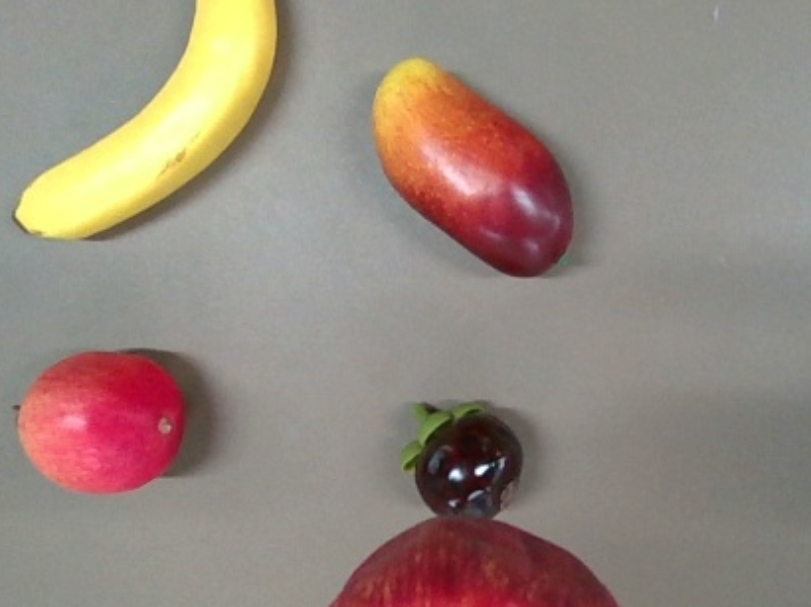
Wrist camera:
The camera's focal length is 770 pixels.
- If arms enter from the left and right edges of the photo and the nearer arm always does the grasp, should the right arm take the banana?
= no
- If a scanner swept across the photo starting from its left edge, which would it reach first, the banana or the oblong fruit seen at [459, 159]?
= the banana
